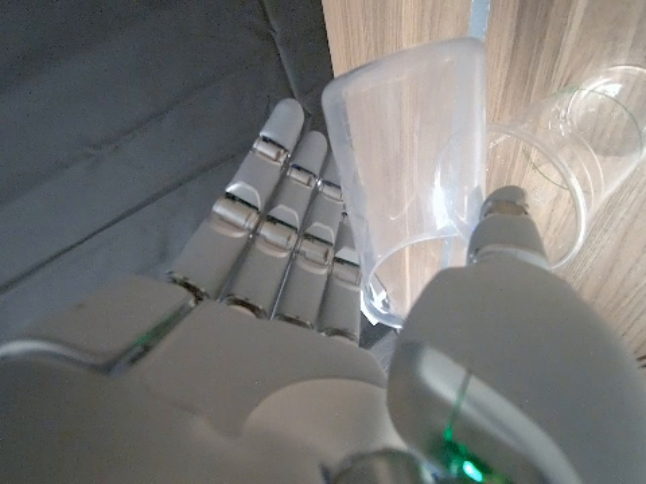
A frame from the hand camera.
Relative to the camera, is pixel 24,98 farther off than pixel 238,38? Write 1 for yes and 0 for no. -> 0
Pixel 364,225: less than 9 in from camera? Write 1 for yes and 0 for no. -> 1
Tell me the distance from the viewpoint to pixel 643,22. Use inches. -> 7.0 in
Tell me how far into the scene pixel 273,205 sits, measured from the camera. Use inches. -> 4.6 in
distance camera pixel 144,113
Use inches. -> 15.6 in
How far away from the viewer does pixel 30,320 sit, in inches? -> 17.4 in
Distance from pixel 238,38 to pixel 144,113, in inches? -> 6.1 in
